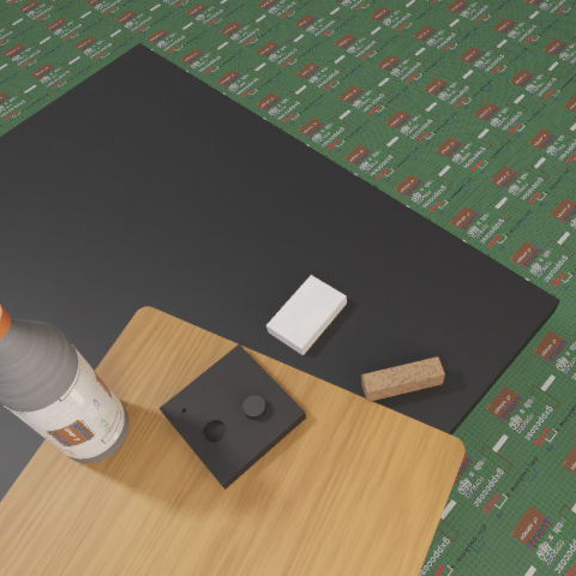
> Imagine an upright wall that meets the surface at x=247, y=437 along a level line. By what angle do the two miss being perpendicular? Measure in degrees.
0
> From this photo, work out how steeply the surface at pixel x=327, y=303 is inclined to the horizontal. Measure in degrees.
0
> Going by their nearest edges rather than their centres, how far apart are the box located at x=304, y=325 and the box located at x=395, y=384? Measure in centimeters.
6.7
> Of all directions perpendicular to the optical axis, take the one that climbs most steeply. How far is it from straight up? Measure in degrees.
57
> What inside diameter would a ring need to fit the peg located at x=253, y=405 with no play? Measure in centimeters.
2.1
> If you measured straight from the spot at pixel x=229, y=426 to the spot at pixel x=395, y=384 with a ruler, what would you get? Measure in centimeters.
16.0
